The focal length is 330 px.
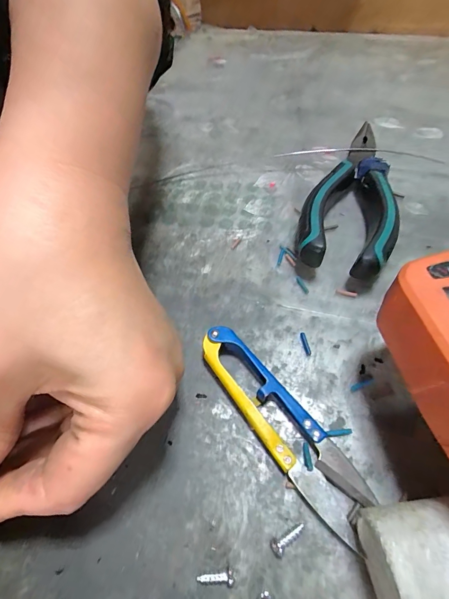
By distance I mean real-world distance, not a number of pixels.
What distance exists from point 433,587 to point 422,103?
0.35 meters

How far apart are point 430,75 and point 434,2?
105 mm

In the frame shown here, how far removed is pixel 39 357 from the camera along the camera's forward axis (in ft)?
0.30

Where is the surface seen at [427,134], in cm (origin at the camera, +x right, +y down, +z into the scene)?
(16.3, -13.2, 26.4)

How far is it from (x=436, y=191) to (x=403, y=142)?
6.1cm

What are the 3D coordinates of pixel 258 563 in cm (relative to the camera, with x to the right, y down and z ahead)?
(1.2, 9.5, 11.9)

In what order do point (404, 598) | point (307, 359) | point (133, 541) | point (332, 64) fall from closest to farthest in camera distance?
1. point (404, 598)
2. point (133, 541)
3. point (307, 359)
4. point (332, 64)

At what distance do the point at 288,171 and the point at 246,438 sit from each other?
19.1 centimetres

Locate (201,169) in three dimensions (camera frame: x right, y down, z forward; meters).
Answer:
(-0.018, -0.100, 0.254)

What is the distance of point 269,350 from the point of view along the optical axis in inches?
6.53

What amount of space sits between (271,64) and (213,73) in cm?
6.3

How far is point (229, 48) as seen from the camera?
0.37 metres

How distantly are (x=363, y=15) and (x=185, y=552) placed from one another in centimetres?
53.1

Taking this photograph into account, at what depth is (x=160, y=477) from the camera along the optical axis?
13.6 cm

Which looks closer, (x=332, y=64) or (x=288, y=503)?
(x=288, y=503)

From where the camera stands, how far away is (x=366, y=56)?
35.1 cm

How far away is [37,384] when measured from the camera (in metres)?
0.10

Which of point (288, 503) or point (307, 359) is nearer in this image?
point (288, 503)

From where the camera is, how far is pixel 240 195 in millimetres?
234

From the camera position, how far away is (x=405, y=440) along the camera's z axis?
140mm

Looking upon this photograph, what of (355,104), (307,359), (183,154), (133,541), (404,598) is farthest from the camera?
(355,104)

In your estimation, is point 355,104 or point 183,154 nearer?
point 183,154

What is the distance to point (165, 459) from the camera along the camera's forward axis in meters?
0.14
